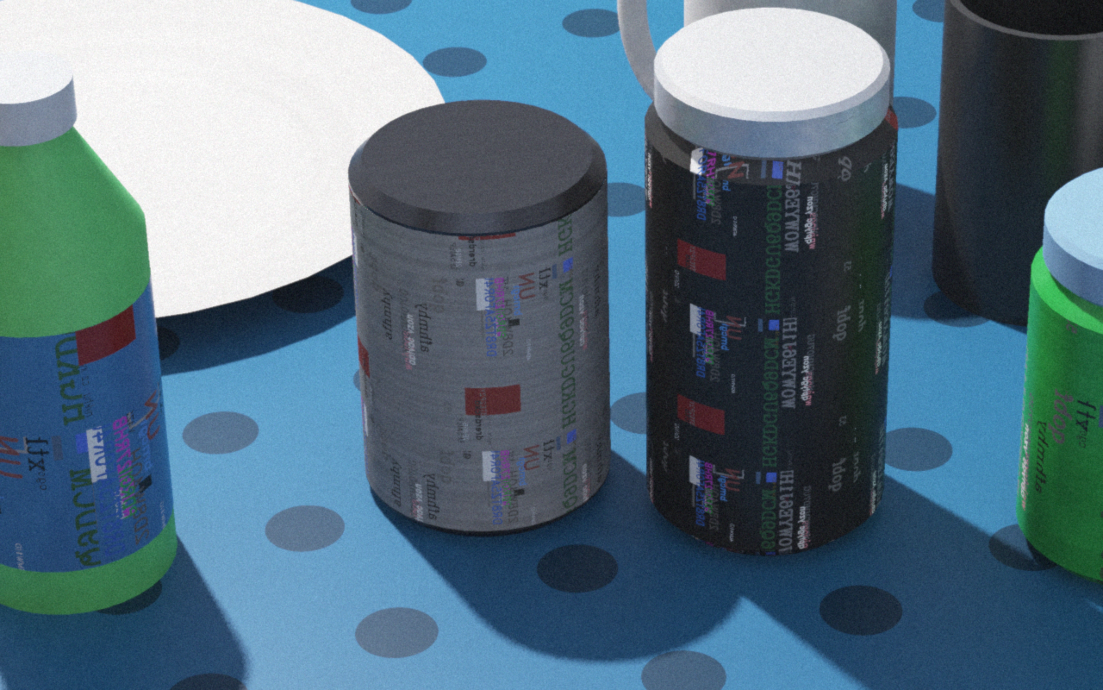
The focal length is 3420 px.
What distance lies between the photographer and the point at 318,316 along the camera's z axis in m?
1.110

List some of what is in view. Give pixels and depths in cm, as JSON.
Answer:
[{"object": "jar", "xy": [769, 279], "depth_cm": 93.7}]

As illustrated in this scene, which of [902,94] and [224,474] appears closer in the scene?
[224,474]

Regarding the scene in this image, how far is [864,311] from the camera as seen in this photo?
3.135 ft

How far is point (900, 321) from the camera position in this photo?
1.101 meters

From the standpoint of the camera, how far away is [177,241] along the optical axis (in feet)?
3.755

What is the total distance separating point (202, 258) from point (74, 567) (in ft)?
0.622

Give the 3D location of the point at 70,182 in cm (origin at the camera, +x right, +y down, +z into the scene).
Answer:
(-13.0, -4.4, 92.2)

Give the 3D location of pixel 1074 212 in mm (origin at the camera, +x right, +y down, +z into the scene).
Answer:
(145, -37, 946)

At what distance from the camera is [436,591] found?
3.227ft

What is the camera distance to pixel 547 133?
98.4 cm

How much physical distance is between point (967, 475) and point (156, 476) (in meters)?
0.243

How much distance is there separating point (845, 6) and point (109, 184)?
27.1cm

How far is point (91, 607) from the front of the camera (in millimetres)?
978

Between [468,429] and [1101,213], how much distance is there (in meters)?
0.189

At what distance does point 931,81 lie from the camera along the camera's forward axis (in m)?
1.237

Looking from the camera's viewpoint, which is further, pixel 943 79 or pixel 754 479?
pixel 943 79

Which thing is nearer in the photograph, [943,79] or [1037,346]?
[1037,346]
